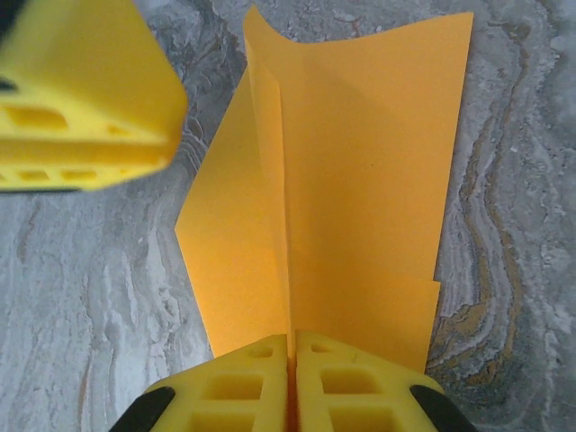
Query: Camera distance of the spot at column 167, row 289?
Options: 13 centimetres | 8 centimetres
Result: 13 centimetres
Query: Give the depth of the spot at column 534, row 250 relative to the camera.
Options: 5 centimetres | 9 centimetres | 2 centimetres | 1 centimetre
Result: 9 centimetres
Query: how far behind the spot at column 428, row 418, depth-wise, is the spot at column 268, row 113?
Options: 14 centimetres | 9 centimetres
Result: 9 centimetres
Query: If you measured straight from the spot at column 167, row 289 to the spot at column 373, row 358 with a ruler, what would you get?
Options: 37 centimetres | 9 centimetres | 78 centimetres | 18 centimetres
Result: 9 centimetres
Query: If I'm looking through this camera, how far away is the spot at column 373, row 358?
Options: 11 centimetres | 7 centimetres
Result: 7 centimetres
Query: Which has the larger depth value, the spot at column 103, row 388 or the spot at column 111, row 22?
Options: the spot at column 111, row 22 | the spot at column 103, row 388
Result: the spot at column 103, row 388
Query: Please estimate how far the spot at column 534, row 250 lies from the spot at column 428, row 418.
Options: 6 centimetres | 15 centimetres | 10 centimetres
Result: 6 centimetres
